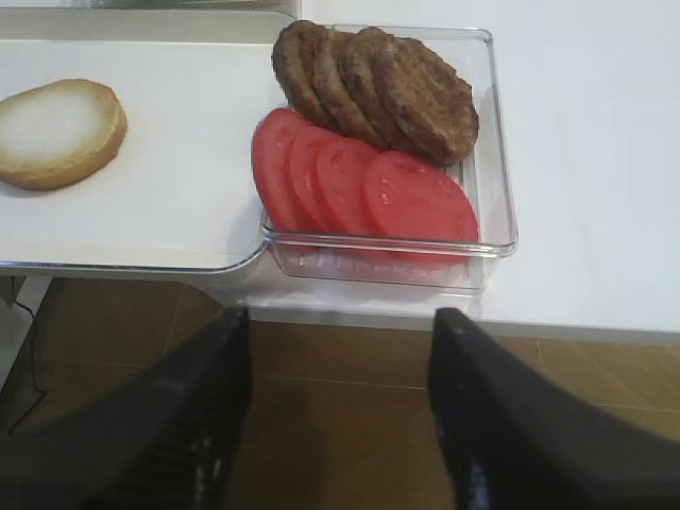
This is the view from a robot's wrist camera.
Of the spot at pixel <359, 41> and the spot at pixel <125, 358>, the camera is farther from the spot at pixel <125, 358>.
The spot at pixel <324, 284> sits 30.6 cm from the camera.
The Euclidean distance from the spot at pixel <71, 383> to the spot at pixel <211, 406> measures 123.4 cm.
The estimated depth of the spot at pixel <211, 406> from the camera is 9.1 cm.
